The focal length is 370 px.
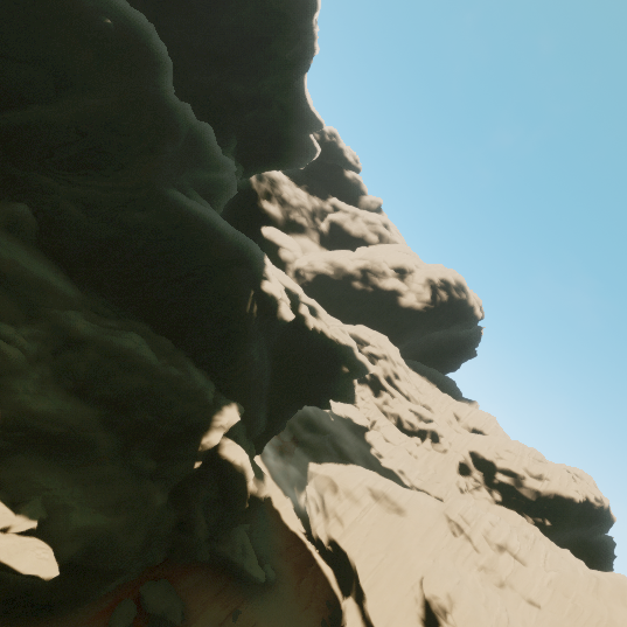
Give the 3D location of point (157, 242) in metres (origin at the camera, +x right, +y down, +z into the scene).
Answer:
(-10.50, -4.78, 24.51)

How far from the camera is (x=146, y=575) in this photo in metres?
22.2

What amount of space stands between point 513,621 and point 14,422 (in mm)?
36277

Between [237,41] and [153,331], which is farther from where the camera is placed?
[237,41]

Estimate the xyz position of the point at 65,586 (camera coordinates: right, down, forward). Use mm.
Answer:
(-9991, 10977, 14963)

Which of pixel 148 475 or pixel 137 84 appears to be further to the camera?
pixel 137 84

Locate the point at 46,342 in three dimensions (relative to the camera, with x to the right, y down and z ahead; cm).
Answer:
(-1226, 132, 1671)

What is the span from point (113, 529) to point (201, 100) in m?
40.9

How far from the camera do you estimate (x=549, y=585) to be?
3360cm

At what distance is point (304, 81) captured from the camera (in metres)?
48.7

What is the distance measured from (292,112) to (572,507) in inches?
2512

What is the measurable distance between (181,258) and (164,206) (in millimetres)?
3785

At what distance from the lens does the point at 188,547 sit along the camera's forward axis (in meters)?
23.3

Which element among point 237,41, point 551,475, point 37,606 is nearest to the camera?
point 37,606

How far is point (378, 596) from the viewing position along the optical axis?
31580 millimetres

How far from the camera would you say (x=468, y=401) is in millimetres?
77030

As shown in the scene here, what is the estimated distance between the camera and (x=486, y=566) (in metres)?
35.1

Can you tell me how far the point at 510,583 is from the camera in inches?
1340

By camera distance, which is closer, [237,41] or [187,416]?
[187,416]

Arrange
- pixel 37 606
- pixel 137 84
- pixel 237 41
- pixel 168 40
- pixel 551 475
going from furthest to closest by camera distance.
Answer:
pixel 551 475 → pixel 237 41 → pixel 168 40 → pixel 137 84 → pixel 37 606

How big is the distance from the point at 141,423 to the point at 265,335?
14362mm

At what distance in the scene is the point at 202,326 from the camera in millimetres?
26887

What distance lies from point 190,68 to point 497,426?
226 feet
